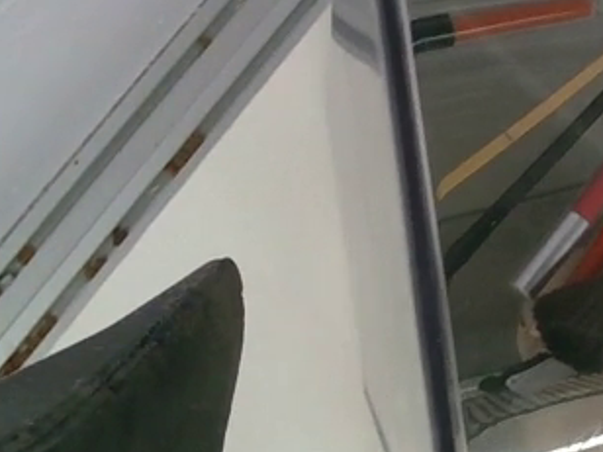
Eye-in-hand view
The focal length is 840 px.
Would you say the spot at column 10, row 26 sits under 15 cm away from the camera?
No.
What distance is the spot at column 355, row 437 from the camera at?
45.7 cm.
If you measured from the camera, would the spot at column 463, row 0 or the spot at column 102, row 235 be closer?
The spot at column 463, row 0.
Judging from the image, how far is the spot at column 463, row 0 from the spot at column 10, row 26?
18.3 cm.
